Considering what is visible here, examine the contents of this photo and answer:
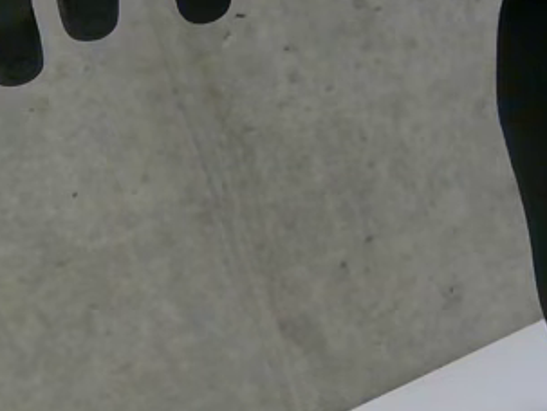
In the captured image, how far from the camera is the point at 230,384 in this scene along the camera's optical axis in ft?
2.359

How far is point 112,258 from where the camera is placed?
0.676m

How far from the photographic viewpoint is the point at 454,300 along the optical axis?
809 mm

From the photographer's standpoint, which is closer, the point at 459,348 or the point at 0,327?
the point at 0,327

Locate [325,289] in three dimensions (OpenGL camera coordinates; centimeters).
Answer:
(5.5, -9.0, -75.5)

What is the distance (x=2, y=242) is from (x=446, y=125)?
1.581ft

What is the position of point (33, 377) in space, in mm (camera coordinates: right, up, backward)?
(-229, -164, -649)

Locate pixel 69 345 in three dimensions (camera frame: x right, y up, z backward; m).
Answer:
(-0.196, -0.135, -0.661)

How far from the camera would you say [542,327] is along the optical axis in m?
0.819

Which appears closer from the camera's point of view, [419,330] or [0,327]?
[0,327]

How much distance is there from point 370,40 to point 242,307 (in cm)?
30.8

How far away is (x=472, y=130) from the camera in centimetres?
81.3

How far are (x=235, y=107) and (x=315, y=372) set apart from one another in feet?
0.952

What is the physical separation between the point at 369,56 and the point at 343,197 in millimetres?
148

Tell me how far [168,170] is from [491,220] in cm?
37.5

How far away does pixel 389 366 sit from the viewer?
0.783 m

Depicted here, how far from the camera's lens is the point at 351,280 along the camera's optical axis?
0.765 m

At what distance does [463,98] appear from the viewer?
808mm

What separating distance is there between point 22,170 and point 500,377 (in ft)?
1.690

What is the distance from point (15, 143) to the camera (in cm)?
64.5
